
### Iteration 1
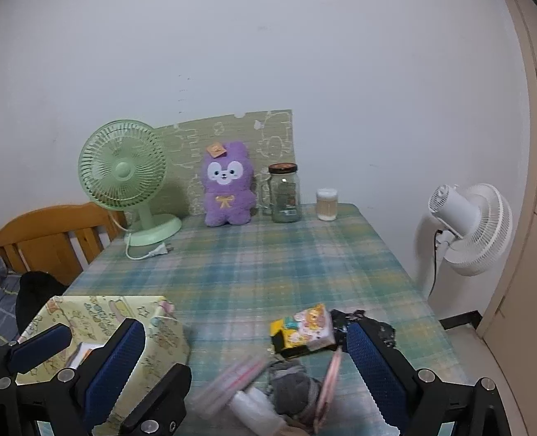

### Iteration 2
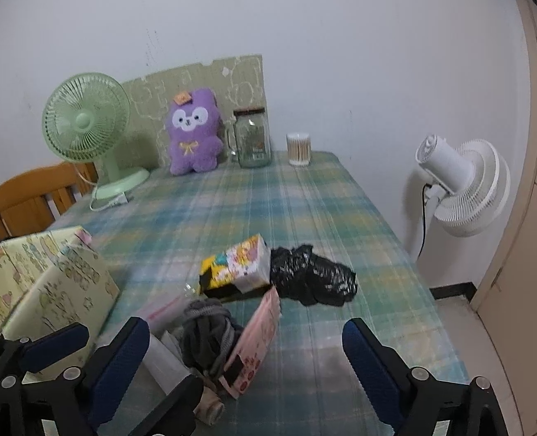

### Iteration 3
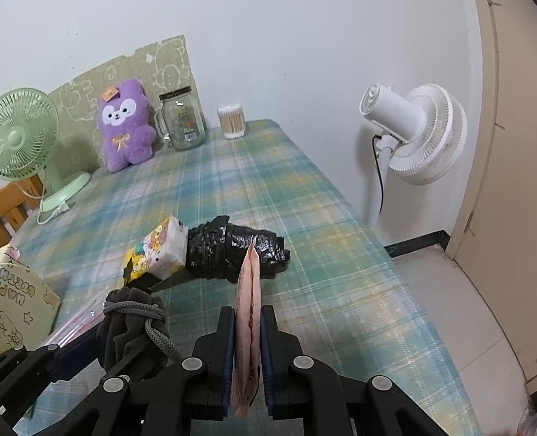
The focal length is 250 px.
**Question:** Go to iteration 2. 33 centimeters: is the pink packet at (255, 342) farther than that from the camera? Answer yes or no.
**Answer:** No.

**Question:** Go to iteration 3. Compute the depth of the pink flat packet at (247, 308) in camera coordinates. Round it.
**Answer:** About 11 centimeters.

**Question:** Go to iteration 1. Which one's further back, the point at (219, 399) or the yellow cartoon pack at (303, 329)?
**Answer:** The yellow cartoon pack at (303, 329).

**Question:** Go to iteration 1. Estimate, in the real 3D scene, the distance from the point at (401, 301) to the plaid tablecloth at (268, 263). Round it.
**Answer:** About 25 centimeters.

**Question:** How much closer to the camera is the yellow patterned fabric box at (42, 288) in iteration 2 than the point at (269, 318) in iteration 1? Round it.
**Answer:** 21 centimeters.

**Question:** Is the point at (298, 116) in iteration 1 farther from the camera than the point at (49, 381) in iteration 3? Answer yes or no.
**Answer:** Yes.

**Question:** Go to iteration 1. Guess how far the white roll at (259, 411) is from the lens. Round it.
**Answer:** About 19 centimeters.

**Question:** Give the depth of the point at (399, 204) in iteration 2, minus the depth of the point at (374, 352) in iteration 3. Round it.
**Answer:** 62 centimeters.

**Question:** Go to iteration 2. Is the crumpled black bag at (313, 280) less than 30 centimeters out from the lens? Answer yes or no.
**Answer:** Yes.

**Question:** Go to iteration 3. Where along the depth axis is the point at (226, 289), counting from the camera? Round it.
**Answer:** About 21 centimeters.

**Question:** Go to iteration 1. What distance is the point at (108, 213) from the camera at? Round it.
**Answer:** About 70 centimeters.

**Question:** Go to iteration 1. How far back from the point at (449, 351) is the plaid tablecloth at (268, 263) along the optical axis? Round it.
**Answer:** About 24 centimeters.

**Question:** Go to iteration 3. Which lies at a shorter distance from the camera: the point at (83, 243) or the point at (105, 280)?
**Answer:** The point at (105, 280).

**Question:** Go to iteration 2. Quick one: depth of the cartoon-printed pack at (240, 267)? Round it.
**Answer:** About 23 centimeters.

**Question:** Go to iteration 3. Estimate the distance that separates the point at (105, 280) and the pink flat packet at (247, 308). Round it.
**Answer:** About 22 centimeters.

